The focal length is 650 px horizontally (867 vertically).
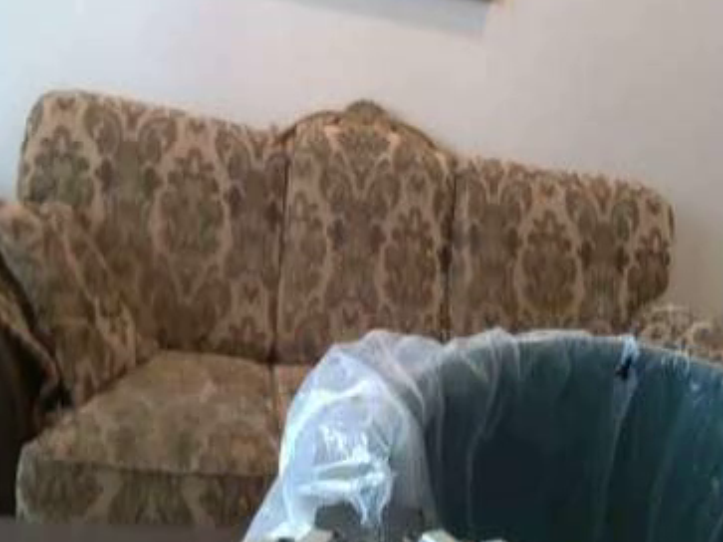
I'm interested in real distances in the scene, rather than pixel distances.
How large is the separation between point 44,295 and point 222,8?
103.5 centimetres

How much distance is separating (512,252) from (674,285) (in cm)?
90.4

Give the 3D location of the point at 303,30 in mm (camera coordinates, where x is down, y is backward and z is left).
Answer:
(-599, -2176, 195)

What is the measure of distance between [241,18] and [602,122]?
52.13 inches

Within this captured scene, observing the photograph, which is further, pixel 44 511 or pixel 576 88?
pixel 576 88

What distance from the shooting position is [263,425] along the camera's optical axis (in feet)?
4.711

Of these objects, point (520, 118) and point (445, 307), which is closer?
point (445, 307)

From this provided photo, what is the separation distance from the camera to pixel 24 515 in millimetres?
1218

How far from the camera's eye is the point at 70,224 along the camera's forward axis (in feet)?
5.135

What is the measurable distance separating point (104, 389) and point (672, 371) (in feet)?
4.501

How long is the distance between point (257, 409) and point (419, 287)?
681 millimetres

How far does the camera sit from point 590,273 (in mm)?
2085

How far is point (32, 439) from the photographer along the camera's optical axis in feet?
4.196

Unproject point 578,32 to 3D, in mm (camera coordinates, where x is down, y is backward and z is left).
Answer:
(-635, -2363, -773)

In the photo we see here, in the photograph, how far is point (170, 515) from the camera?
125.9 centimetres

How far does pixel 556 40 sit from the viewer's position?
2351 mm

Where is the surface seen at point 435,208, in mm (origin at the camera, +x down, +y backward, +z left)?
(-144, -2029, -227)

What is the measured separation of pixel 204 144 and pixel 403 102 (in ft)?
2.418

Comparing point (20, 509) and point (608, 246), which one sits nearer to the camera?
point (20, 509)

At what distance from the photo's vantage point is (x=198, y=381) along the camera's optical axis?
157.2 centimetres

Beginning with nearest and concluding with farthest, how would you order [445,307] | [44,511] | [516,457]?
[516,457]
[44,511]
[445,307]

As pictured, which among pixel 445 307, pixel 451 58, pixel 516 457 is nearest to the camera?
pixel 516 457

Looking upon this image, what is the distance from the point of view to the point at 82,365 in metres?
1.378
